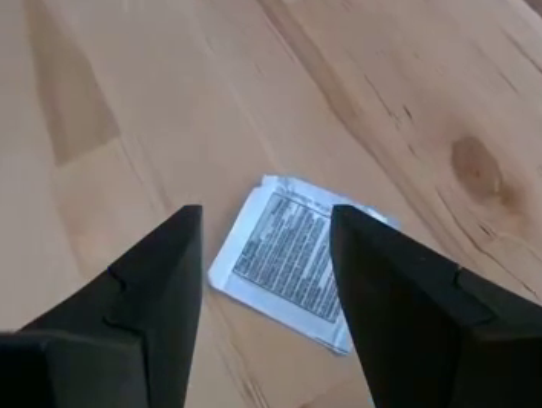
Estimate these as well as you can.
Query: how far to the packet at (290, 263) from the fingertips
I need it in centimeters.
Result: 7.9
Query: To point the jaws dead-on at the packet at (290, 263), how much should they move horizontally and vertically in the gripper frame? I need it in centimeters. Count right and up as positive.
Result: (1.3, -5.1)
